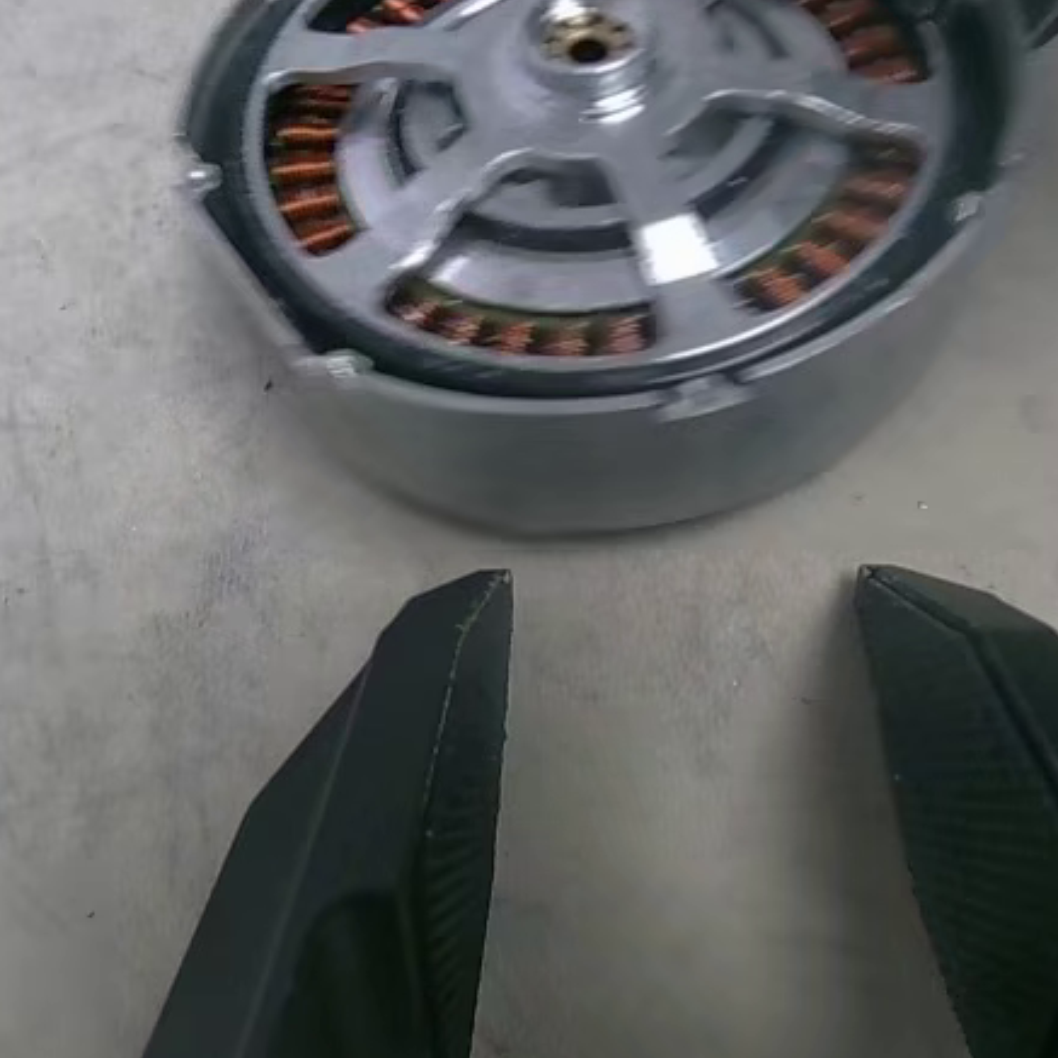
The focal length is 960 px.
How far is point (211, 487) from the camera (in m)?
0.118
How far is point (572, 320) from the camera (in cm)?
9.1
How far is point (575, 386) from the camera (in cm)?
8.7
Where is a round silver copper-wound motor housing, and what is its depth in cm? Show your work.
Location: (604, 219)
Endpoints: (214, 231), (986, 231)
Size in pixels = 986 - 214 = 772 px
Real size: about 7.9 cm
Distance = focal length * real size / size in pixels = 960 * 7.9 / 772 = 9.8 cm
